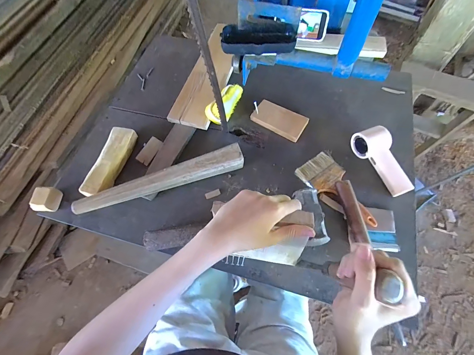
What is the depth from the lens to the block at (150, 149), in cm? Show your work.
Edges: (157, 138), (141, 163)
Actual span across the view: about 7.2 cm
Span in the image = sqrt((157 - 141)^2 + (163 - 138)^2) = 30 px
Focal length: about 240 px
Depth = focal length * actual span / span in the image = 240 * 7.2 / 30 = 57.6 cm
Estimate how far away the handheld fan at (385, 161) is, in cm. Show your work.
Edges: (365, 129), (395, 197)
Actual span across the view: about 16.3 cm
Span in the image = sqrt((395 - 365)^2 + (197 - 129)^2) = 74 px
Depth = focal length * actual span / span in the image = 240 * 16.3 / 74 = 52.9 cm
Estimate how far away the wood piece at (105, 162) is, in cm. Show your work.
Edges: (126, 128), (88, 196)
Actual span across the view: about 18.3 cm
Span in the image = sqrt((126 - 88)^2 + (196 - 128)^2) = 78 px
Depth = focal length * actual span / span in the image = 240 * 18.3 / 78 = 56.3 cm
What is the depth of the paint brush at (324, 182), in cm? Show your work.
Edges: (308, 160), (375, 227)
Actual span across the view: about 20.7 cm
Span in the image = sqrt((375 - 308)^2 + (227 - 160)^2) = 95 px
Depth = focal length * actual span / span in the image = 240 * 20.7 / 95 = 52.3 cm
